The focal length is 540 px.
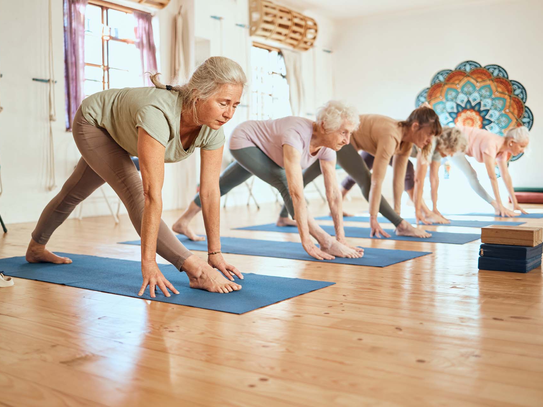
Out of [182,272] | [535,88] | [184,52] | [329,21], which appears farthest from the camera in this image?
[329,21]

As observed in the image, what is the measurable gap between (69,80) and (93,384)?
5008 mm

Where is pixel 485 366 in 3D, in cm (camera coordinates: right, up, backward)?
(52, -40, -131)

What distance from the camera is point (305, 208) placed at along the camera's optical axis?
287cm

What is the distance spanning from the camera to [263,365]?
1340mm

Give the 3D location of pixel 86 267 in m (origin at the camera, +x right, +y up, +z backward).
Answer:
(-0.94, -0.33, -2.75)

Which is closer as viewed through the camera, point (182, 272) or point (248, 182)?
point (182, 272)

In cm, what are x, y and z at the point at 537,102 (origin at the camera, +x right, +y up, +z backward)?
(402, 152, -817)

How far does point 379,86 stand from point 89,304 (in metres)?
8.35

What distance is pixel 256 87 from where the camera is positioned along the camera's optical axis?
325 inches

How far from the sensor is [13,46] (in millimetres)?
5131

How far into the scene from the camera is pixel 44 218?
271 centimetres

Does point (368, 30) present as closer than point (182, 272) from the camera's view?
No

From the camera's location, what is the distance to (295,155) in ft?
9.50

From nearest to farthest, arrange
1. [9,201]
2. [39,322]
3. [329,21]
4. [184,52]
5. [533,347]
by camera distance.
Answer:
[533,347], [39,322], [9,201], [184,52], [329,21]

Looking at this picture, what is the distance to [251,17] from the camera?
7.92 metres

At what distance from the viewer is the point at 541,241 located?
277 centimetres

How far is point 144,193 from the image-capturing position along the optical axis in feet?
6.62

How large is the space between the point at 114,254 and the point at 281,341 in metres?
1.93

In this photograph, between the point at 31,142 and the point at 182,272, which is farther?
the point at 31,142

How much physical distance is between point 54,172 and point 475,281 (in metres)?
4.48

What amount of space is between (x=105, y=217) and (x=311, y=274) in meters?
3.82

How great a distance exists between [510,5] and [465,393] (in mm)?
8597
